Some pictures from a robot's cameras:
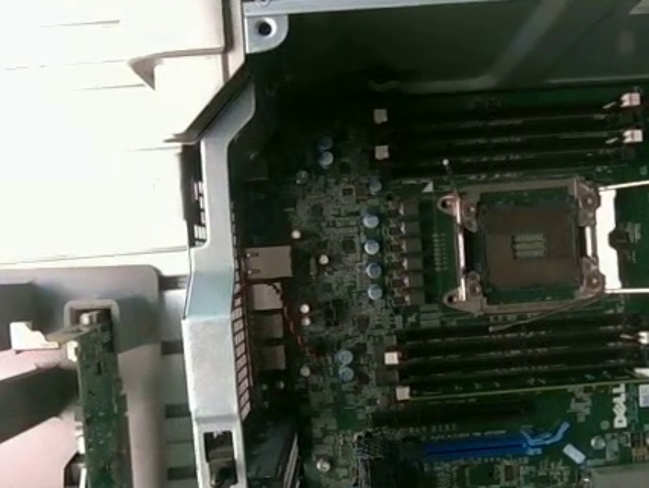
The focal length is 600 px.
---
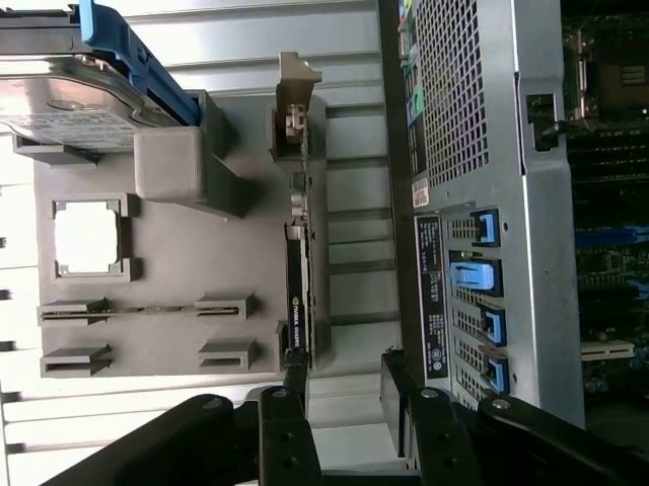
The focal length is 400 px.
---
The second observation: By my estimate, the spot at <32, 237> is 30 cm from the camera.
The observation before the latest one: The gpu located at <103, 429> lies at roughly 31 cm from the camera.
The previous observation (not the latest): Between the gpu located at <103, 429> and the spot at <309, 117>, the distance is 20 cm.
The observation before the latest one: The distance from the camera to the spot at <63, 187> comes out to 38 cm.
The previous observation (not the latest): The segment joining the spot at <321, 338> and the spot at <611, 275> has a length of 17 cm.
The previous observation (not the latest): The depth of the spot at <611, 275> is 33 cm.
